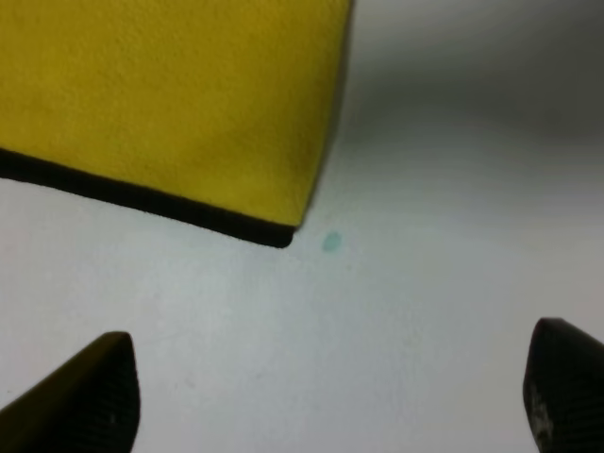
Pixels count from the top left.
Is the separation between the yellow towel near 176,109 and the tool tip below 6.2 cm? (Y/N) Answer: N
